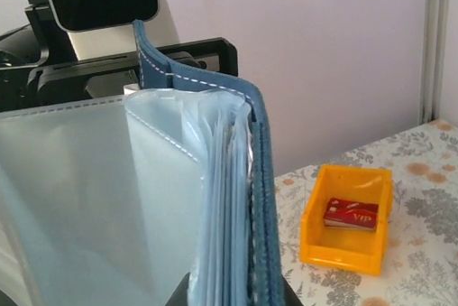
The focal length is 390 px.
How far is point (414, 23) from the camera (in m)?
0.77
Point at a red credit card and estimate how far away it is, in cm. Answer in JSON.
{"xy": [347, 214], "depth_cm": 67.1}
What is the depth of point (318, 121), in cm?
83.4
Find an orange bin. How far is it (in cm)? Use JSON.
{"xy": [349, 249], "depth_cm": 63.0}
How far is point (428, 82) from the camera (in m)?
0.84
